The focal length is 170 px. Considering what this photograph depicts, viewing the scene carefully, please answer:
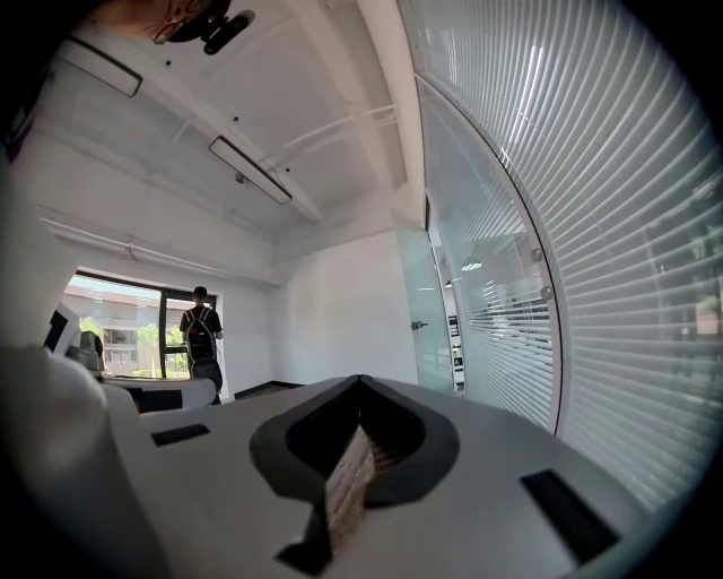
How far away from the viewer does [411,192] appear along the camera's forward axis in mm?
2724

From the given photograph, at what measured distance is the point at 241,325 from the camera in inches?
103.17

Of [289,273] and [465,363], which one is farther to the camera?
[289,273]

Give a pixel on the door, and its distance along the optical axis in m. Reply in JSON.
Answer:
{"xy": [425, 308], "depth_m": 1.778}

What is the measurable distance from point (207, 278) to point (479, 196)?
3325 mm

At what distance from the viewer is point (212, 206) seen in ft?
6.953

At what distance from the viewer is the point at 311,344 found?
111.65 inches

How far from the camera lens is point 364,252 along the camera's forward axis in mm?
2747

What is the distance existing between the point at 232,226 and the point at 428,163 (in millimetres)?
3215

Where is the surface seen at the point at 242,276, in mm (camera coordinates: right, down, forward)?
(-1877, -256, 2371)

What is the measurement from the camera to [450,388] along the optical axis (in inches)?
74.11

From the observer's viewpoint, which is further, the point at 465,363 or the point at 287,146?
the point at 287,146

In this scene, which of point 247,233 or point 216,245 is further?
point 247,233

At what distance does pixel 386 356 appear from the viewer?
2.407 m

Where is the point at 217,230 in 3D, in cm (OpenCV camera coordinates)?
(-241.2, -105.0, 226.8)

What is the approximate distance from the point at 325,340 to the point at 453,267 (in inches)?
88.07

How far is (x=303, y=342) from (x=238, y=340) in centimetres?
113.7

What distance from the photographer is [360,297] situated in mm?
2660
